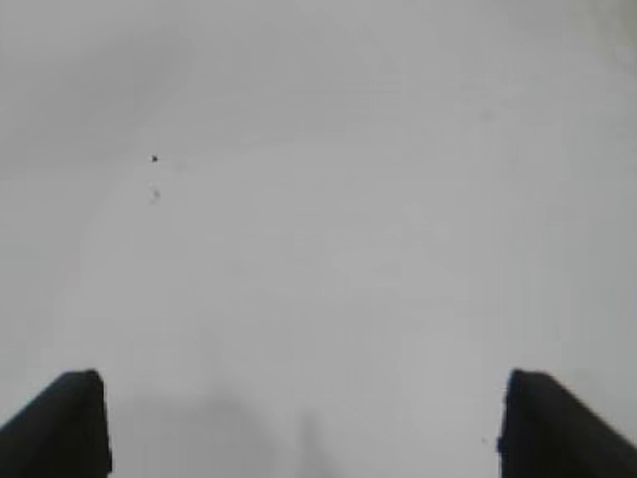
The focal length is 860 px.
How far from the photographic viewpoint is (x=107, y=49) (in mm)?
485

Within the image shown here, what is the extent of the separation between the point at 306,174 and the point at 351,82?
58 millimetres

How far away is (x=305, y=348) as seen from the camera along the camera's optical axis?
43.8cm

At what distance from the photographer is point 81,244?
45.8cm

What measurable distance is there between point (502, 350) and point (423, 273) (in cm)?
5.4

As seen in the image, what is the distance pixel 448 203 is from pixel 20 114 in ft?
0.787

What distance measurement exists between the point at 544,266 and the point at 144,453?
0.221 metres

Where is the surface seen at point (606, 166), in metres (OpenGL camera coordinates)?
(0.149, 0.038, -0.450)

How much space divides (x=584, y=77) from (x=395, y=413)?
0.204m

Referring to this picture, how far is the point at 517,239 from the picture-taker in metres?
0.444

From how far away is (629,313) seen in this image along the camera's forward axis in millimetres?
431

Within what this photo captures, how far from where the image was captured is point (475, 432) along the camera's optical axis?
0.421 metres

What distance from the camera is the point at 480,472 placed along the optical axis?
1.367 ft

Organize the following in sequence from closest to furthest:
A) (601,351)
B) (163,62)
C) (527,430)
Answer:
1. (527,430)
2. (601,351)
3. (163,62)

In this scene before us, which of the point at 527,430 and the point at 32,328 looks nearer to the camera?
the point at 527,430

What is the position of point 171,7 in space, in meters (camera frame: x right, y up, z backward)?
(-0.083, 0.131, -0.489)

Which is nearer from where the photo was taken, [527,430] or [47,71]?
[527,430]

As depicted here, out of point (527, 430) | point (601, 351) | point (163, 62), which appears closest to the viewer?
point (527, 430)

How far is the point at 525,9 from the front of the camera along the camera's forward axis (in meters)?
0.475

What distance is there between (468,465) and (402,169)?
15.4 cm

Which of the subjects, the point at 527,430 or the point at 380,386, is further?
the point at 380,386

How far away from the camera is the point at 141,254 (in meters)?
0.455

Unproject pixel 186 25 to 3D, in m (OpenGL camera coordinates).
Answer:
(-0.074, 0.120, -0.486)
